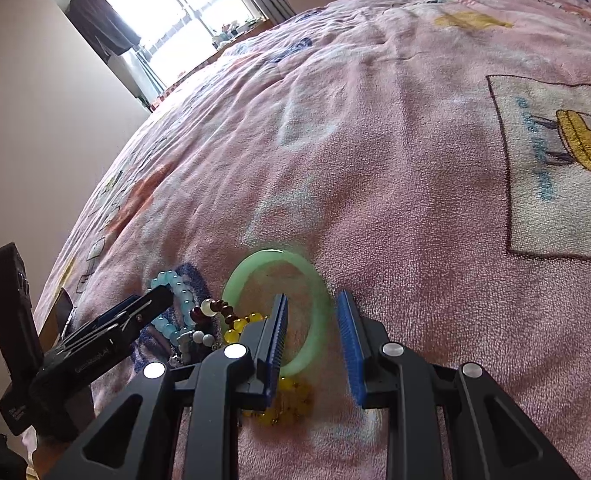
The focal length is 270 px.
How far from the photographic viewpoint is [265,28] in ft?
5.23

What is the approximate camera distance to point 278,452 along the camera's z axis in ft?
0.33

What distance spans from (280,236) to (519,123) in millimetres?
175

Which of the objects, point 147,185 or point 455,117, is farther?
point 147,185

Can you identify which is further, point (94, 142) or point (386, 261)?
point (94, 142)

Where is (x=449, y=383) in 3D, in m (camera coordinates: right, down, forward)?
(0.044, 0.042, 0.060)

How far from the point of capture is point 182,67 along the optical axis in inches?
88.26

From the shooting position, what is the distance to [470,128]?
0.424 ft

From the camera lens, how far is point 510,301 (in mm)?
77

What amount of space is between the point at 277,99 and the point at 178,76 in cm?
257.7

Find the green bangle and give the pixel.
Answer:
(261, 259)

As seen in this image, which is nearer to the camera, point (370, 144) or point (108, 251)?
point (370, 144)

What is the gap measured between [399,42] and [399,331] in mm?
342

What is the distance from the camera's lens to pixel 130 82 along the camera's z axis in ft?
6.87

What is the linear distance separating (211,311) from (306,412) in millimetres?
84

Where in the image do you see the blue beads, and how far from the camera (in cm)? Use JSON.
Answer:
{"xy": [174, 288], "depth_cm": 19.8}

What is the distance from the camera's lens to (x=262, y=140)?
0.25m

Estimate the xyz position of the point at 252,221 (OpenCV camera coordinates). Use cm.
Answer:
(-2.9, -1.3, 18.3)

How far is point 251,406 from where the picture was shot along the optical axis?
0.06 m
